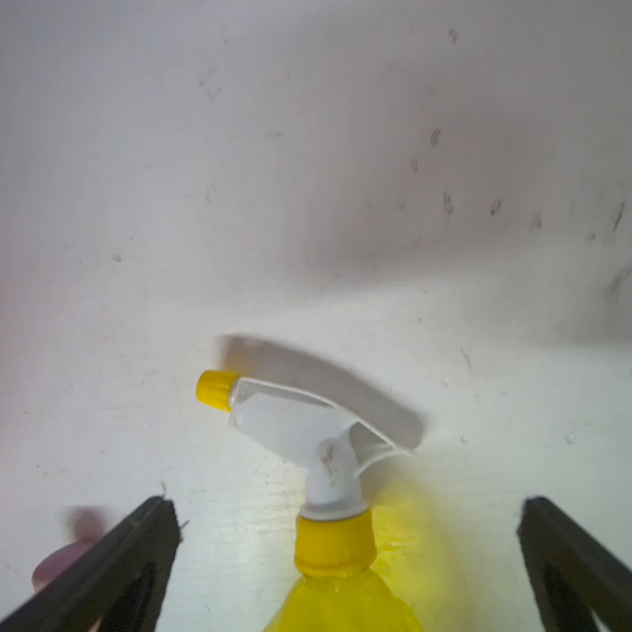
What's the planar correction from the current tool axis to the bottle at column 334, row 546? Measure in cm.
Left 0.6 centimetres, down 4.0 centimetres
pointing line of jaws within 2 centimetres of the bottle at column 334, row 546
No
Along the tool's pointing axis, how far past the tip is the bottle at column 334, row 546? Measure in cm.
Approx. 1.7 centimetres
